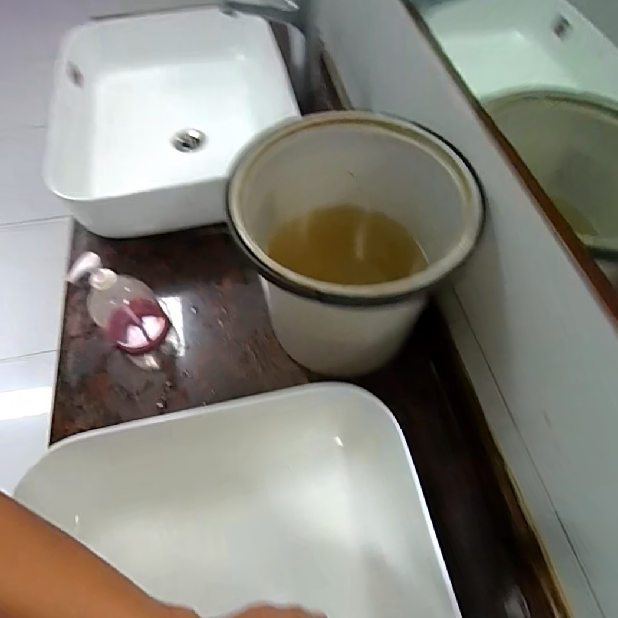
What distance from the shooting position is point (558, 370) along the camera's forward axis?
45.2cm

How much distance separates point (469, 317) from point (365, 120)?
0.267 metres

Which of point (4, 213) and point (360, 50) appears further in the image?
point (4, 213)

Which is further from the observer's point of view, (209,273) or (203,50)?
(203,50)

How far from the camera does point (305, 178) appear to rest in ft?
1.832

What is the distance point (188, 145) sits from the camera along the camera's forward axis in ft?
2.629

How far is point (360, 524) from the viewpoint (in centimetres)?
45.8

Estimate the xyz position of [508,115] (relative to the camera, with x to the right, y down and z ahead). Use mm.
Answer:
(255, -248, 526)

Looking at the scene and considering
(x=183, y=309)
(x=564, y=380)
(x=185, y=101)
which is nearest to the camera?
(x=564, y=380)

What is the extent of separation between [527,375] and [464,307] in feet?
0.341

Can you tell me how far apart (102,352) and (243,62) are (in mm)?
637

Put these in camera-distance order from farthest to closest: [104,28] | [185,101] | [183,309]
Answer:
1. [185,101]
2. [104,28]
3. [183,309]

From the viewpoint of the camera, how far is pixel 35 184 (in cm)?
157.2

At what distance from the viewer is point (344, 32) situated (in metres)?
0.812

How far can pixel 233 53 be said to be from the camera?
81.9cm

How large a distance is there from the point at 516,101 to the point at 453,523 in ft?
1.708

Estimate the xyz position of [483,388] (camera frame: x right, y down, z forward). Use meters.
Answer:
(0.210, 0.096, 0.495)

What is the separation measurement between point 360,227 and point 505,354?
259 millimetres

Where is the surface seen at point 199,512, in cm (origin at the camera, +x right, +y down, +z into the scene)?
(-12.4, 22.9, 46.3)

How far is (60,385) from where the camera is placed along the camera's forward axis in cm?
58.5

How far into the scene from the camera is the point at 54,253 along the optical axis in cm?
169.8

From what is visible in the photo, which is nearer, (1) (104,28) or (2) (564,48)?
(1) (104,28)

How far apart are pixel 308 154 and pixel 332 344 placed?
0.253 m
